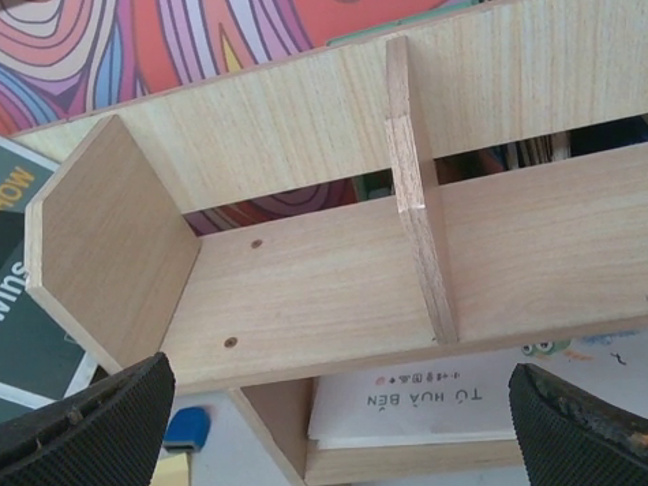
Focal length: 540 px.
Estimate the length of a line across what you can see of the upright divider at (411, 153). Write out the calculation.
Real span ≈ 16.5 cm
Opposite edges: (396, 39), (437, 342)
Span in pixels = √((437 − 396)² + (342 − 39)²) = 306 px
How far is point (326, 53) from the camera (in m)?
0.310
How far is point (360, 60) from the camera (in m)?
0.311
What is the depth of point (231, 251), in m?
0.395
